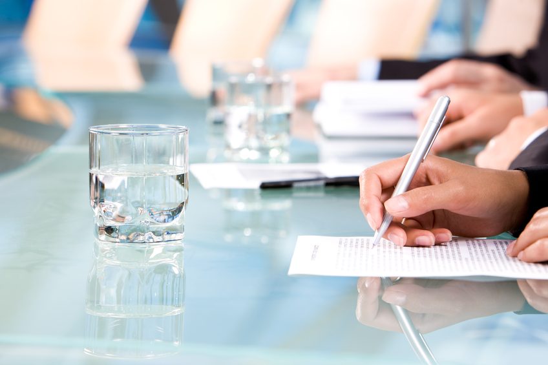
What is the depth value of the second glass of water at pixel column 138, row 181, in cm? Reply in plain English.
Measured from the camera, the second glass of water at pixel column 138, row 181 is 109.2 cm away.
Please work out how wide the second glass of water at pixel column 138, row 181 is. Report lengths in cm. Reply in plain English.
To fit around the second glass of water at pixel column 138, row 181, the fingers should spread 8.9 cm.
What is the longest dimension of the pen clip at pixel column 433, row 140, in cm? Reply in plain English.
The actual length of the pen clip at pixel column 433, row 140 is close to 4.4 cm.
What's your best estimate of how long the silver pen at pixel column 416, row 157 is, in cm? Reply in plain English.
Lengthwise, the silver pen at pixel column 416, row 157 comes in at around 14.7 cm.
